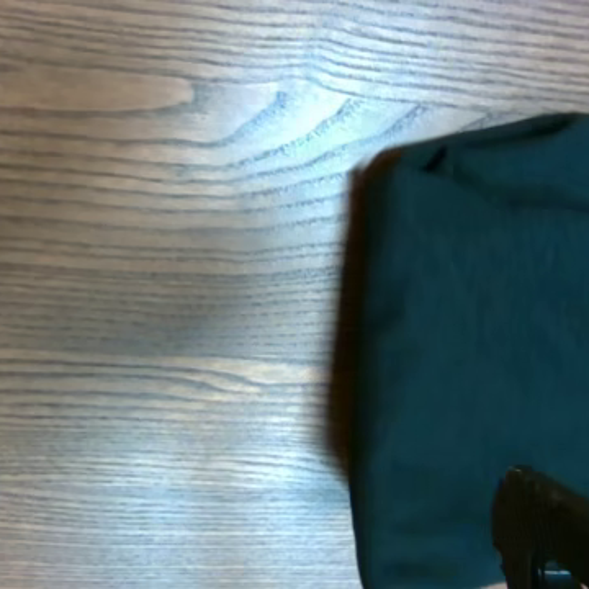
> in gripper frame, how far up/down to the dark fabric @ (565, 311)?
37 millimeters down
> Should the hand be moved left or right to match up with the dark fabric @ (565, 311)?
Right
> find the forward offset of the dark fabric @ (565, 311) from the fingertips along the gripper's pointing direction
~137 millimeters
